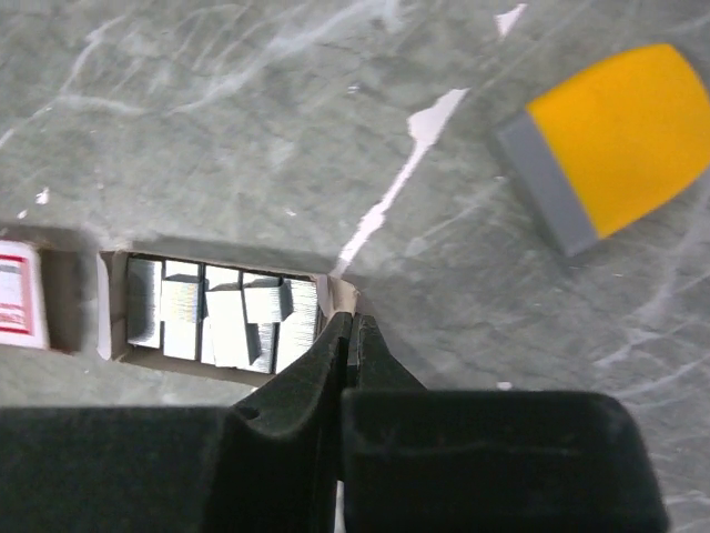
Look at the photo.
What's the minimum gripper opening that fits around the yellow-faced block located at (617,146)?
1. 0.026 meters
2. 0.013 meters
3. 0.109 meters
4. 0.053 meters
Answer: 4.
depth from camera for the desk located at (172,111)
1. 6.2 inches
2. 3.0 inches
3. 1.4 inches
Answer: 1.
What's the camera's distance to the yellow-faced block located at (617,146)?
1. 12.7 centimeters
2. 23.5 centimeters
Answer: 1.
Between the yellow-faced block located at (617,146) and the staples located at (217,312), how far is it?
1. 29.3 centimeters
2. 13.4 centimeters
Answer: 2.
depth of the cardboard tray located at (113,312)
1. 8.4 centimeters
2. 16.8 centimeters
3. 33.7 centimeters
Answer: 2.
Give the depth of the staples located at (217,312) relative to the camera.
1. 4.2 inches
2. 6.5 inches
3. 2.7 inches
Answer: 2.
